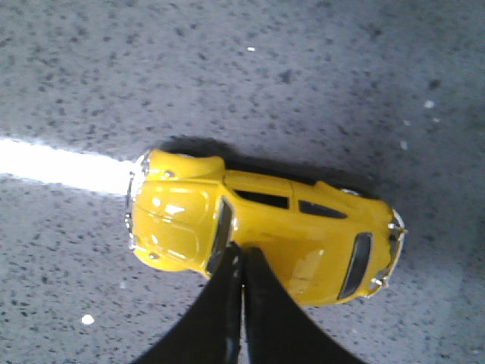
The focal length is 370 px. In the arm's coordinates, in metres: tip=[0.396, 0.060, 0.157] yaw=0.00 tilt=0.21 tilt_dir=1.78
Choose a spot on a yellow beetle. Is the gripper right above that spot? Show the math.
Yellow beetle: at (330, 242)
Where the gripper would land: (250, 228)
Error right in the picture ≈ 0.029 m
Error up in the picture ≈ 0.005 m, ignoring height (the point only appears below the landing spot because of the viewpoint)
Picture right, in the arm's axes = (cos(yaw), sin(yaw)) = (cos(0.00), sin(0.00)) = (1.000, 0.000)
Picture up, in the arm's axes = (-sin(yaw), cos(yaw)) = (0.000, 1.000)
Move = error right × picture right + error up × picture up = 0.029 × (1.000, 0.000) + 0.005 × (0.000, 1.000) = (0.029, 0.005) m
New position = tip + move = (0.396, 0.060) + (0.029, 0.005) = (0.425, 0.065) m
Length of the move = √(0.029² + 0.005²) = 0.029 m
Lined up (within 0.02 m)? 0.029 ≥ 0.02, so no
